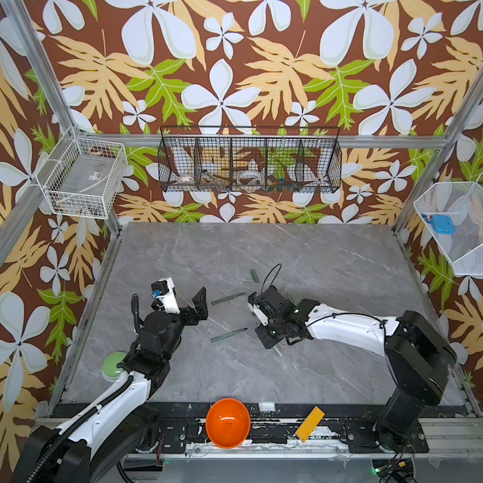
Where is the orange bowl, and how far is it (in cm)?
(228, 421), 77.2 cm
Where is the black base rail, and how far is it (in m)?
(181, 428), 0.765 m
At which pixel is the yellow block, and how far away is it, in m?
(314, 419), 0.774 m
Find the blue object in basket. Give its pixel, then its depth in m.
(442, 223), 0.872 m
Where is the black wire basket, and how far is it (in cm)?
(197, 159), 98.5 cm
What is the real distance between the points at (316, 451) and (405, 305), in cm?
55.9
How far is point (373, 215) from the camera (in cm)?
121.9
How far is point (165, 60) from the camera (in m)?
0.787
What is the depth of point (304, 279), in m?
1.064
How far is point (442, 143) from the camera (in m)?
0.953
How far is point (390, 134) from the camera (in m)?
0.944
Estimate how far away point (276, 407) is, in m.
0.819
